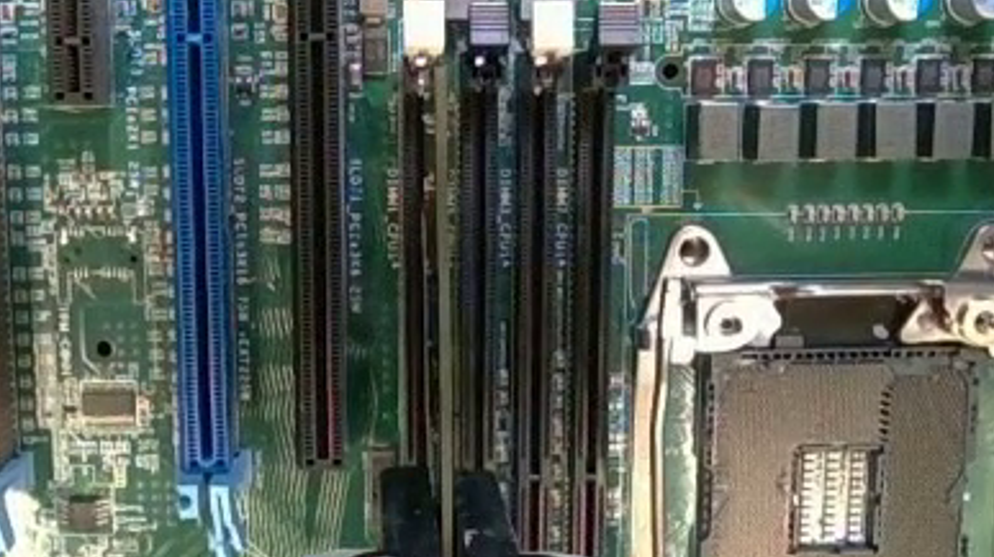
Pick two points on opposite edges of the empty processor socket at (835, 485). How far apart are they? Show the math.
Physical span ≈ 4.9 cm
Edge pixels: (708, 477), (962, 493)
Span in pixels = sqrt((962 - 708)^2 + (493 - 477)^2) = 255 px
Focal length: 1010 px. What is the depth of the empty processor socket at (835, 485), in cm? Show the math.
Distance from the camera = focal length * physical span / span in pixels = 1010 * 4.9 / 255 = 19.4 cm
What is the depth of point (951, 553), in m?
0.190
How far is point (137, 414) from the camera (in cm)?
18.8
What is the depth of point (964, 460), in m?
0.188
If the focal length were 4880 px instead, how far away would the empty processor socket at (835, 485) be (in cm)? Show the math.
Distance from the camera = focal length * physical span / span in pixels = 4880 * 4.9 / 255 = 93.8 cm
